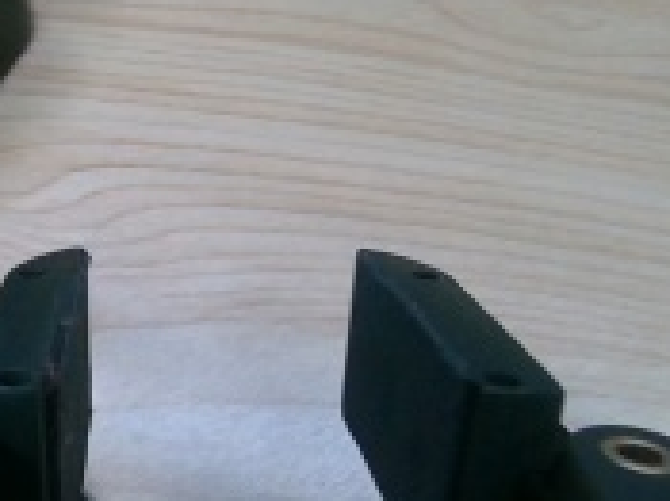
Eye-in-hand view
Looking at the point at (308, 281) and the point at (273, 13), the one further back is the point at (273, 13).
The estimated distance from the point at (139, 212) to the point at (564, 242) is 0.08 m.
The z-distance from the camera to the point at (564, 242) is 0.17 m.
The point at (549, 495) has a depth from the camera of 0.07 m.
